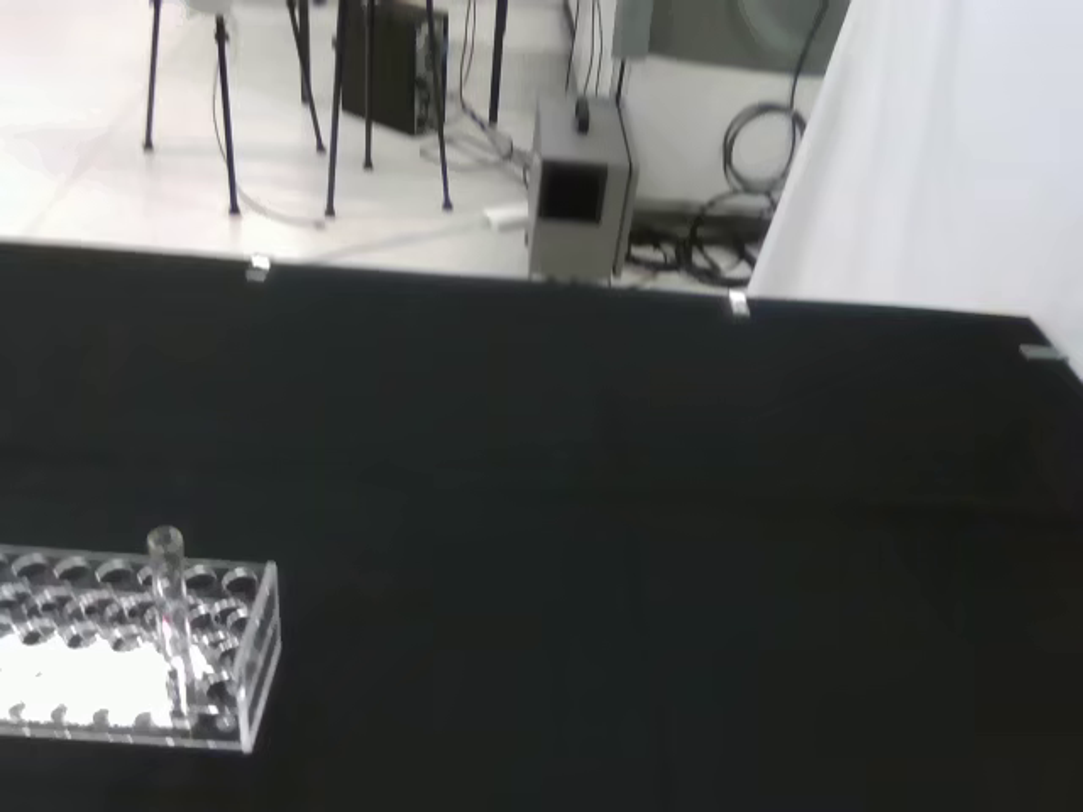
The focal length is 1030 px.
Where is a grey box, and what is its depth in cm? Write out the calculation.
Location: (579, 188)
Edge pixels: (530, 186), (635, 191)
Size in pixels = sqrt((635 - 530)^2 + (191 - 186)^2) = 105 px
Physical size: about 21.7 cm
Distance = focal length * physical size / size in pixels = 1030 * 21.7 / 105 = 212.9 cm
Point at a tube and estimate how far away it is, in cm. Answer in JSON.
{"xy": [166, 586], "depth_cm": 54.3}
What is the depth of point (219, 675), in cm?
61.9
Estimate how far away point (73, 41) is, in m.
3.415
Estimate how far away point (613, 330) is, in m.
1.039
